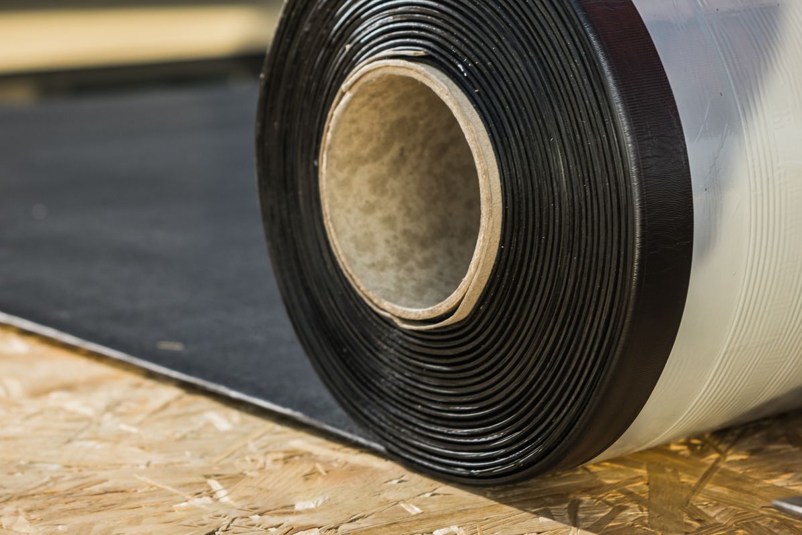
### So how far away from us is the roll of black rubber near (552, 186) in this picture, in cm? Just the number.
62

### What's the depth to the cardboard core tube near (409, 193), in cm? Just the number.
71

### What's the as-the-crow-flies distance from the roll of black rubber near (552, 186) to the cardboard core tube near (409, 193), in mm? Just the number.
101

